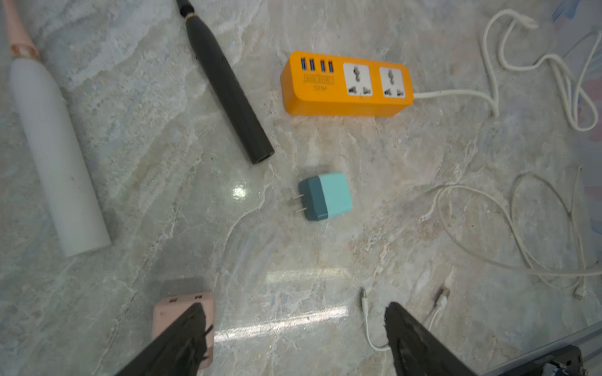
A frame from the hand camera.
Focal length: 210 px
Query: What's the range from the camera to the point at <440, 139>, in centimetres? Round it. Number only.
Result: 31
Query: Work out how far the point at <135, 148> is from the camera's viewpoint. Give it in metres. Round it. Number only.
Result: 0.18
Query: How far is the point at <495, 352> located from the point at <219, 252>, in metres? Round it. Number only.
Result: 0.41
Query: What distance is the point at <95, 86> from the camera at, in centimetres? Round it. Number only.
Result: 18
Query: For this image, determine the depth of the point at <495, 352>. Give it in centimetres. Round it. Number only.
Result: 30
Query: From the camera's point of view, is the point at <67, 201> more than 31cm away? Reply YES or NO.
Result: NO
